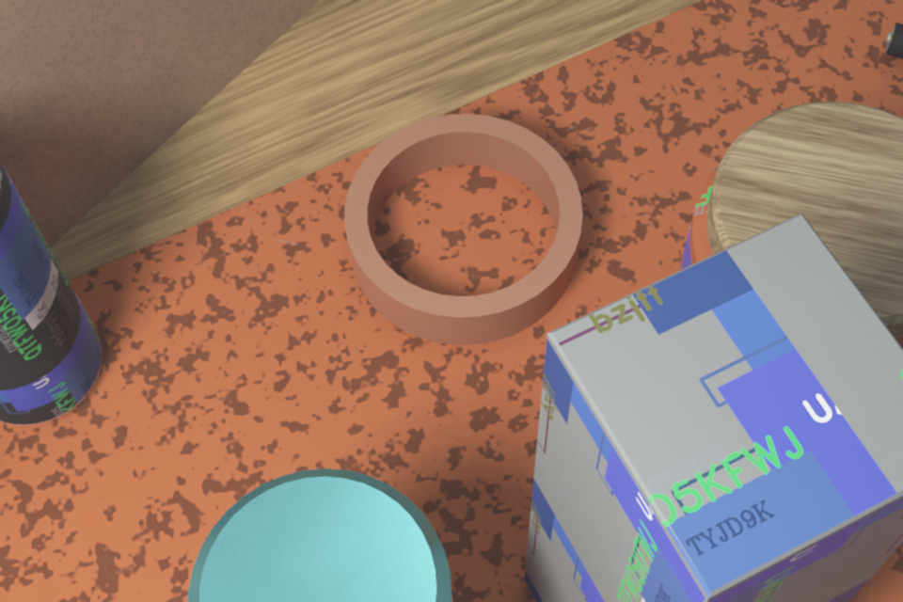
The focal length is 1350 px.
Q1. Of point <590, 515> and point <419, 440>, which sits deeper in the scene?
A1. point <419, 440>

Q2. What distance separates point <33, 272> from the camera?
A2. 449 millimetres

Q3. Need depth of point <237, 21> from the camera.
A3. 570 millimetres

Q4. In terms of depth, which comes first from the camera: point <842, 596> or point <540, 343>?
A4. point <842, 596>

